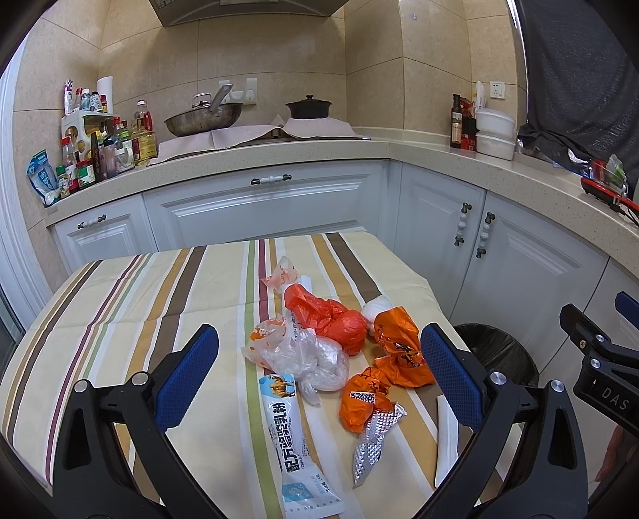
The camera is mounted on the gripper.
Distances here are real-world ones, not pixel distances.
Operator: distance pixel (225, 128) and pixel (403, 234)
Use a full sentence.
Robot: The vector from pixel (225, 128) to pixel (403, 234) has a length of 71 centimeters.
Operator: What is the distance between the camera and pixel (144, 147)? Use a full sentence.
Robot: The camera is separated from pixel (144, 147) by 71 centimeters.
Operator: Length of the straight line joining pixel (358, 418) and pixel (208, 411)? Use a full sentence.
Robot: The real-world distance between pixel (358, 418) and pixel (208, 411) is approximately 14 centimeters.
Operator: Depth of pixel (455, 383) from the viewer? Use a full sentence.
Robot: In camera coordinates, pixel (455, 383) has a depth of 7 centimeters.
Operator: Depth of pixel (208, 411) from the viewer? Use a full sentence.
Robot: The distance from the camera to pixel (208, 411) is 18 centimeters.
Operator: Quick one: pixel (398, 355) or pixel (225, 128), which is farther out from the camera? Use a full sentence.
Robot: Looking at pixel (225, 128) and pixel (398, 355), the one further back is pixel (225, 128).
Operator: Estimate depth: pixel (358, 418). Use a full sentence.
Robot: The photo places pixel (358, 418) at a depth of 16 centimeters.
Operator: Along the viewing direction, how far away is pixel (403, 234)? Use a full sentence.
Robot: Pixel (403, 234) is at a depth of 83 centimeters.
